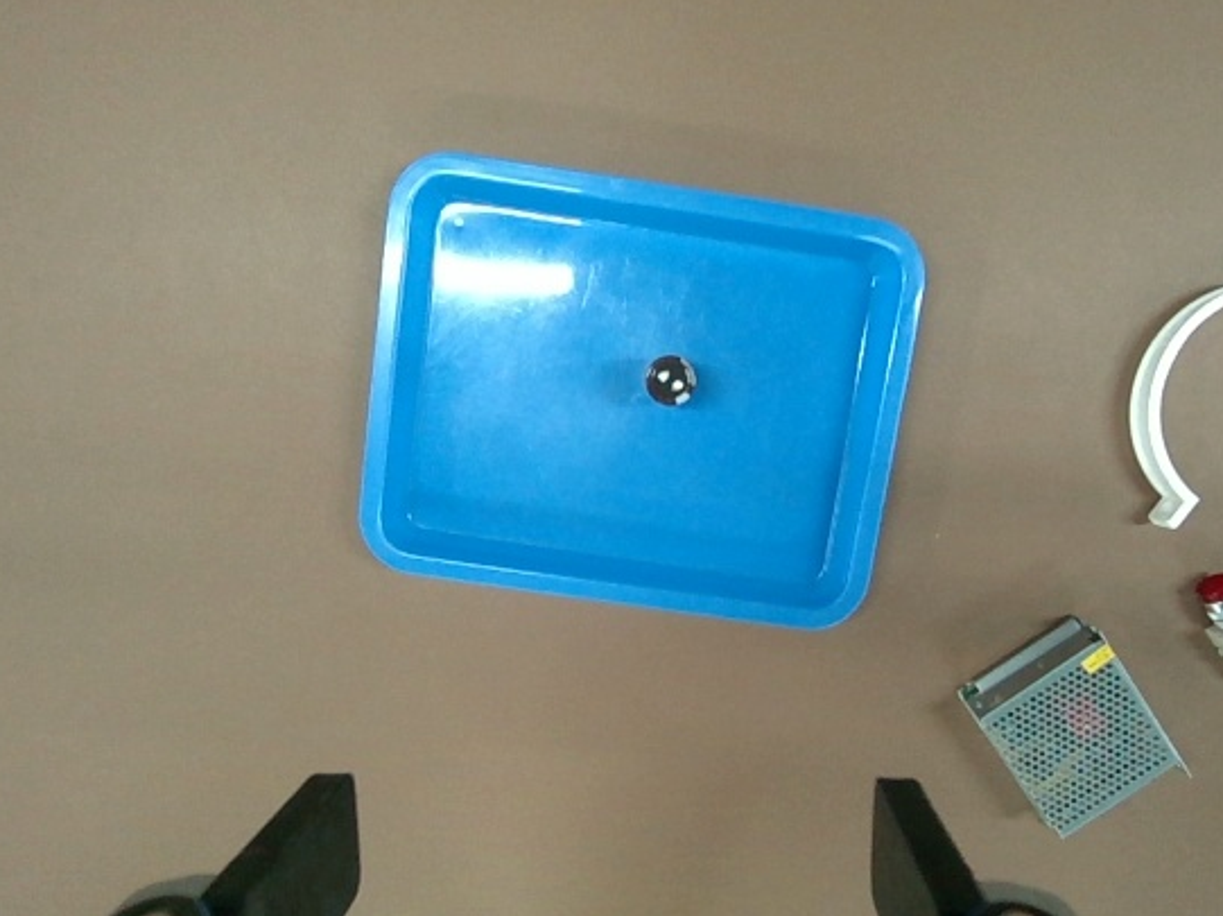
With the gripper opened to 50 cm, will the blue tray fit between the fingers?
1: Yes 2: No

1

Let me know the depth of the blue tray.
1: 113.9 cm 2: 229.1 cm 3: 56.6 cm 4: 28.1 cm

3

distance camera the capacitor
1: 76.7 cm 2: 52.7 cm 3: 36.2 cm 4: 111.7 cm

2

